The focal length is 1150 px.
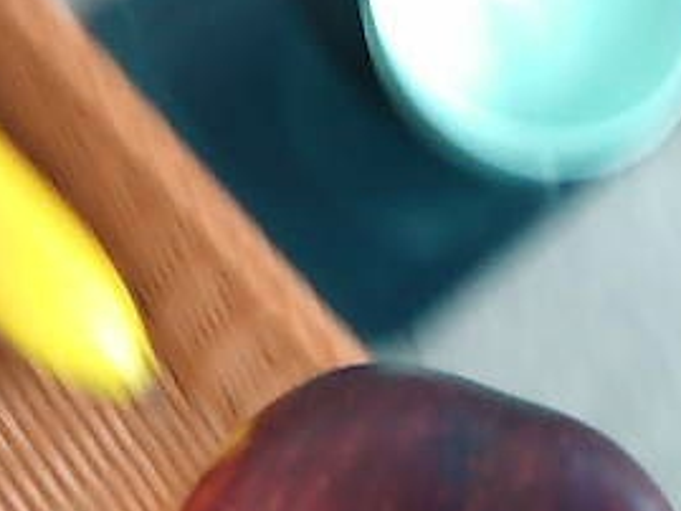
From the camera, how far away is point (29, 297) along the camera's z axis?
0.330 meters

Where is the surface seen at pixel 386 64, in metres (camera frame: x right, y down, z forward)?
(0.015, -0.064, 0.385)

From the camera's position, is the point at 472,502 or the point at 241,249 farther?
the point at 241,249

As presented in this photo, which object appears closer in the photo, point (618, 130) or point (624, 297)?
point (618, 130)

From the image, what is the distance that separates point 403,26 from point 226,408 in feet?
0.463

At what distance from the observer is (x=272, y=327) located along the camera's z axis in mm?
331

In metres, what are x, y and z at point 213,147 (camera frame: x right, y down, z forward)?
(-0.043, -0.037, 0.401)

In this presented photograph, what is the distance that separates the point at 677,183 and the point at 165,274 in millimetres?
212

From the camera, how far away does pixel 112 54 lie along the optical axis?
400 millimetres

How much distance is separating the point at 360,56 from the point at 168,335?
0.132m

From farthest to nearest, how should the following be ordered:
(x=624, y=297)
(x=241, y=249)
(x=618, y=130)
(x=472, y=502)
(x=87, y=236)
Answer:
1. (x=624, y=297)
2. (x=618, y=130)
3. (x=87, y=236)
4. (x=241, y=249)
5. (x=472, y=502)

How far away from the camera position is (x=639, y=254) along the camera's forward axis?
0.434 metres

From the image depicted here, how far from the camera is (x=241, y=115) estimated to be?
1.332ft

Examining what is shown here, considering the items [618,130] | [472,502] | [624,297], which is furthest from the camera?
[624,297]

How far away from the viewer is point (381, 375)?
0.379 ft

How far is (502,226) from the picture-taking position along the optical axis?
0.421 metres

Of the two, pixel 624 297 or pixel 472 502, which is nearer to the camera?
pixel 472 502

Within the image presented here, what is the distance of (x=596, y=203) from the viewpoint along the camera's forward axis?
435 millimetres

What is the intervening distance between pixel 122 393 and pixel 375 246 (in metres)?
0.101

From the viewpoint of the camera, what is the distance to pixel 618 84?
0.402m

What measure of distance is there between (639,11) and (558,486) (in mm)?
338

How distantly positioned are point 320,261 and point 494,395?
0.940 ft

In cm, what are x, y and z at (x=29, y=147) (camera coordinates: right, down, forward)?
(-9.4, -3.2, 35.7)
